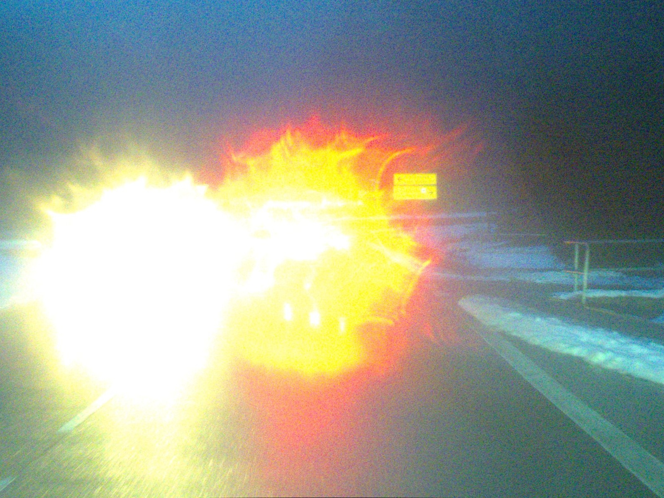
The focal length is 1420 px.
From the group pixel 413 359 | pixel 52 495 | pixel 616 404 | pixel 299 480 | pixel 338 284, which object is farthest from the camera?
pixel 413 359

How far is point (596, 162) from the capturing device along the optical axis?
1378 inches

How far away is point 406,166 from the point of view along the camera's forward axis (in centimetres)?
7290

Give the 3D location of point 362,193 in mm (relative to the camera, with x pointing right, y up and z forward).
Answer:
(1554, 2842, 73018)

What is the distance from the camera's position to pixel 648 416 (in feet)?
37.2

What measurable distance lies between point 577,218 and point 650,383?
21544 mm

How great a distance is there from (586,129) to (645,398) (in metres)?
23.0

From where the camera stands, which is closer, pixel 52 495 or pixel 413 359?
pixel 52 495

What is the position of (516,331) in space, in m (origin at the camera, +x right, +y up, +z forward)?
(2.46, -1.09, 18.98)

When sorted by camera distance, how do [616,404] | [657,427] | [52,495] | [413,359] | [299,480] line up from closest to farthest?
[52,495], [299,480], [657,427], [616,404], [413,359]

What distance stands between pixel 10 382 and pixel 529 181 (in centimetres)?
2480

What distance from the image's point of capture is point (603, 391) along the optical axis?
12.9 meters

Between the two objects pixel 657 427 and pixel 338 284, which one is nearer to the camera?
pixel 657 427

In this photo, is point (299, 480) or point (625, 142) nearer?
point (299, 480)

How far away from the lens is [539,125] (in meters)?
36.0

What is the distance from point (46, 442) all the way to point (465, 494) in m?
3.43

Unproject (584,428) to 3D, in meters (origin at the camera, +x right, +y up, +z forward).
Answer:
(1.93, -1.37, 10.90)

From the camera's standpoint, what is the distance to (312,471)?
897cm

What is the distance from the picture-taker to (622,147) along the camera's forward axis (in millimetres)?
34495

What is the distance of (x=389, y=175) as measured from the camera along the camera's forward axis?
2870 inches

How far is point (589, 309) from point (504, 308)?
60.8 inches

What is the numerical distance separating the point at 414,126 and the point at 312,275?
4041 centimetres

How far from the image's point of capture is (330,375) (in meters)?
14.8
